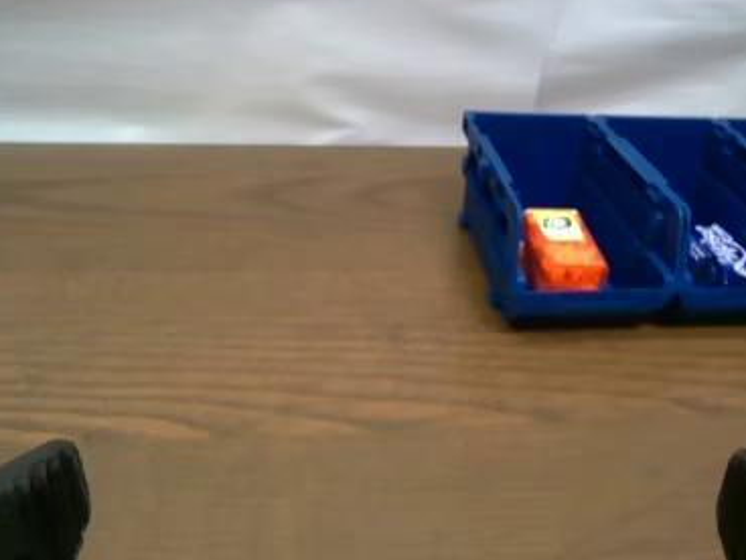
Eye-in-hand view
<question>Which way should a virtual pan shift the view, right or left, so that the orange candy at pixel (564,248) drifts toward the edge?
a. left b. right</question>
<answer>a</answer>
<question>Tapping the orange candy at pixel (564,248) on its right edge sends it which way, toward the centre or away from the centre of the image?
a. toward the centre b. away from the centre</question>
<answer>a</answer>
